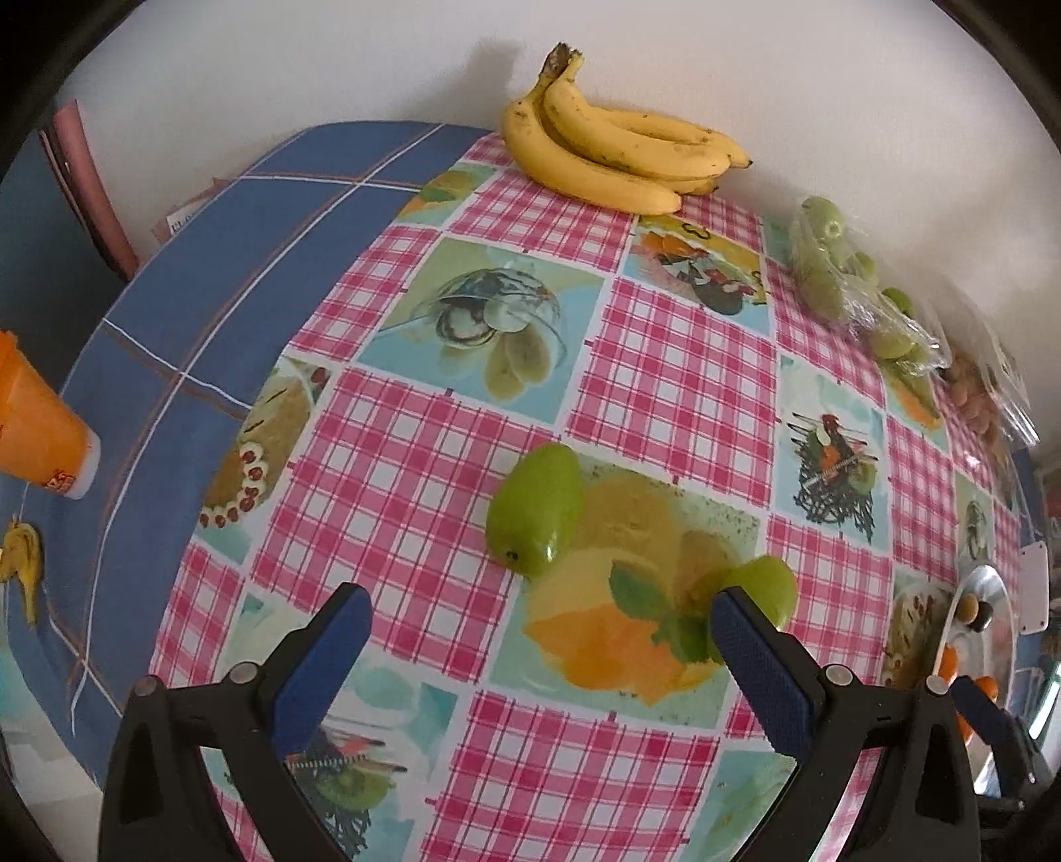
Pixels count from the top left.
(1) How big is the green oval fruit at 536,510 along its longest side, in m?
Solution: I'd guess 0.055 metres.
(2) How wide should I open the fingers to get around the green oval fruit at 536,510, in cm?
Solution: Roughly 3.4 centimetres.
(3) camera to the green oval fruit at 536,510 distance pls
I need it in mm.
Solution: Estimated at 155 millimetres.
